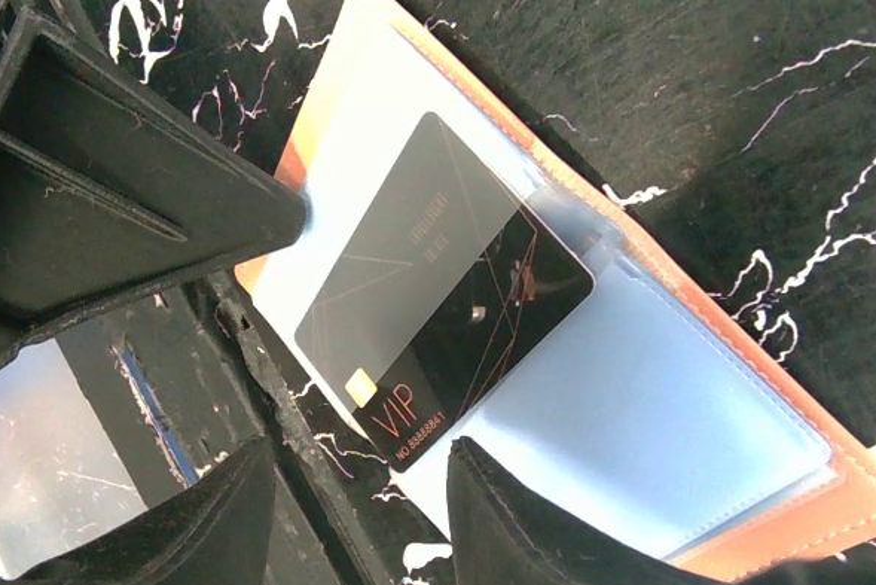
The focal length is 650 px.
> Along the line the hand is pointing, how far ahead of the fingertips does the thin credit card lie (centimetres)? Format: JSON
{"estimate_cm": 3.1}
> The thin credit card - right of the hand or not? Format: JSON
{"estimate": true}
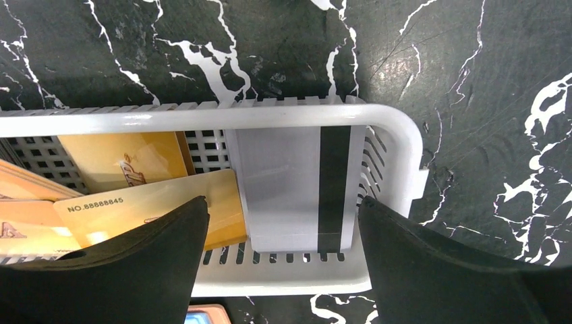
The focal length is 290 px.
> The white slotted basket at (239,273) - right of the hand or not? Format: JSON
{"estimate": false}
